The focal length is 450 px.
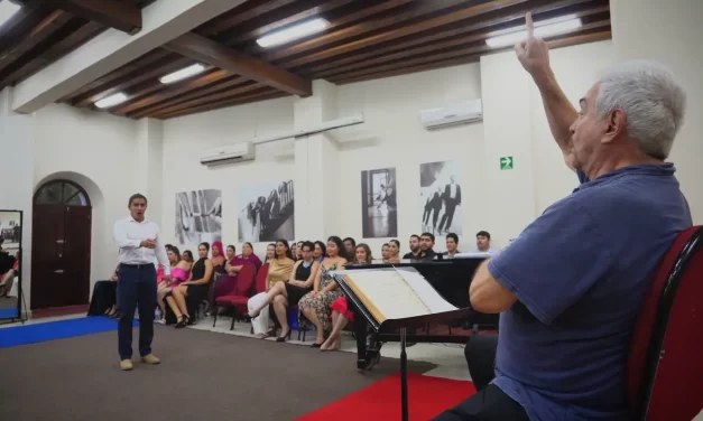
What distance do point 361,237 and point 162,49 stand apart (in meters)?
3.78

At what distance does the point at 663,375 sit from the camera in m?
0.86

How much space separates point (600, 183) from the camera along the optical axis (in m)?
1.01

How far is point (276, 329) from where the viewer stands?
19.2 feet

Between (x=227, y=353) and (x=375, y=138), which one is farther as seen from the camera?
(x=375, y=138)

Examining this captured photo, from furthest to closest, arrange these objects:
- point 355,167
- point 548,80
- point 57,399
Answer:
point 355,167 > point 57,399 > point 548,80

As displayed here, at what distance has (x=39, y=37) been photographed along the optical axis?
544 centimetres

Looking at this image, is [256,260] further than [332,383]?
Yes

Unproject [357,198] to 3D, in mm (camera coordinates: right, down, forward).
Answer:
(88, -185, 7113)

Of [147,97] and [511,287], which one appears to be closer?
[511,287]

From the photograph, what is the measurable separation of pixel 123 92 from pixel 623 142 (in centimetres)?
799

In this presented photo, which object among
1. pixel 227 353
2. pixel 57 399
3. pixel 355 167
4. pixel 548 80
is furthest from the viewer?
pixel 355 167

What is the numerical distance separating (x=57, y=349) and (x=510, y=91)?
6.11m

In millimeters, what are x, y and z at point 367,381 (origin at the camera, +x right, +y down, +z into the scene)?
(126, 1368, 3619)

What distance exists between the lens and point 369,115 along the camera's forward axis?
277 inches

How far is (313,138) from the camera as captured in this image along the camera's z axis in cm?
708

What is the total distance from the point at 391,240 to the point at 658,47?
4.70 m

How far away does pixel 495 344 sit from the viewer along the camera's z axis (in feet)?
4.74

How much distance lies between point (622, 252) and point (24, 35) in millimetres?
6748

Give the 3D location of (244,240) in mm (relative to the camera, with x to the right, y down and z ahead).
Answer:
(-1892, 528, 8031)

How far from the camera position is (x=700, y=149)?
1951 mm

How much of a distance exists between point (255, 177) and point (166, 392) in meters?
5.08

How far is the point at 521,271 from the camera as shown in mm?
928
